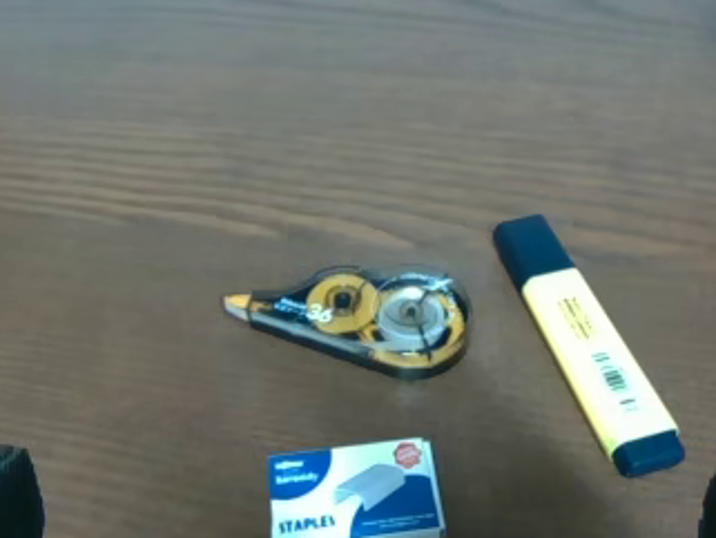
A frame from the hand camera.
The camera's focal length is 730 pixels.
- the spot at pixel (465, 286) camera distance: 30.6 cm.
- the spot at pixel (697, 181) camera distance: 34.7 cm.
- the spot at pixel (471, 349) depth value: 28.3 cm.
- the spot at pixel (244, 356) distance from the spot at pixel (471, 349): 8.8 cm.
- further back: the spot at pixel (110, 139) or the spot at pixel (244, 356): The spot at pixel (110, 139).
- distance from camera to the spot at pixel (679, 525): 23.2 cm.
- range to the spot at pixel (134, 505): 24.4 cm.
